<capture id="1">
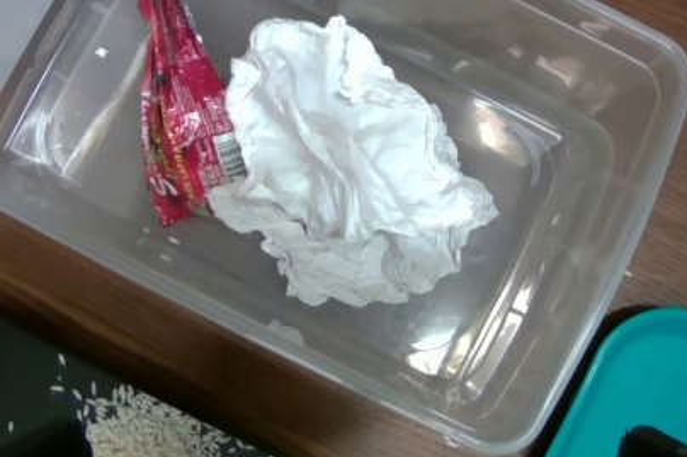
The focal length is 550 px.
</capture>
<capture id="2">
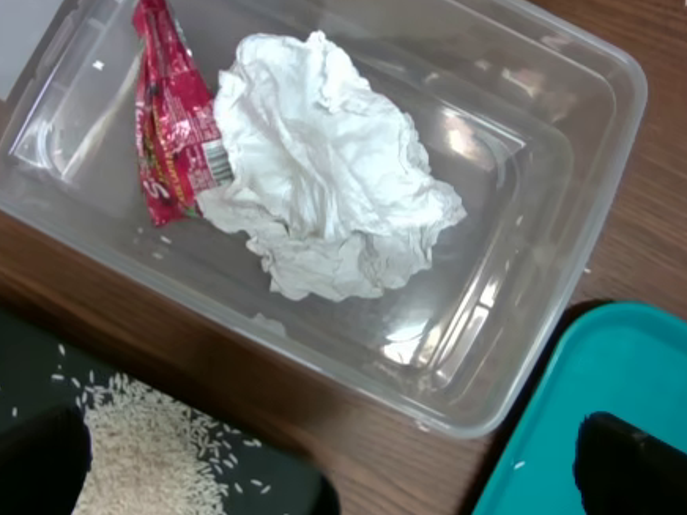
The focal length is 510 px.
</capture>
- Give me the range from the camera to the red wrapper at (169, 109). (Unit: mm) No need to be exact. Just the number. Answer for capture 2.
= 300
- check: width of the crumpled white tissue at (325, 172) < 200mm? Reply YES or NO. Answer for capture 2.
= YES
